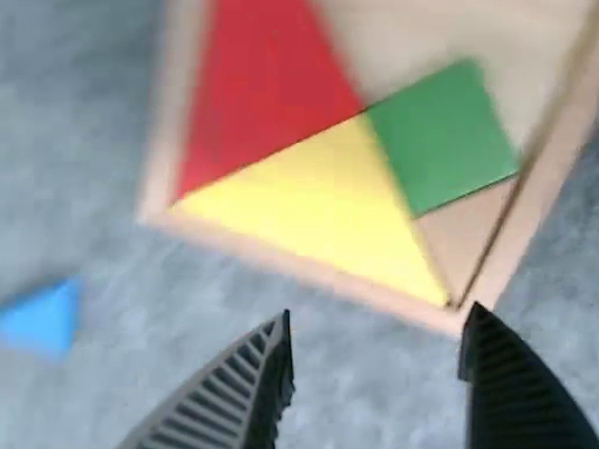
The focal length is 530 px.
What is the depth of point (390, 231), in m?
0.17
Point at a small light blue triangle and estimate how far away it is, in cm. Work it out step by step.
Position in the image: (36, 317)
Edge pixels: (4, 301), (79, 323)
Size in the image = √((79 − 4)² + (323 − 301)²) = 78 px
Actual size ≈ 3.0 cm
Depth = focal length × actual size ÷ size in the image = 530 × 3.0 ÷ 78 = 20.4 cm
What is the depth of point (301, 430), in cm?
21.4
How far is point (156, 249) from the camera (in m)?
0.19
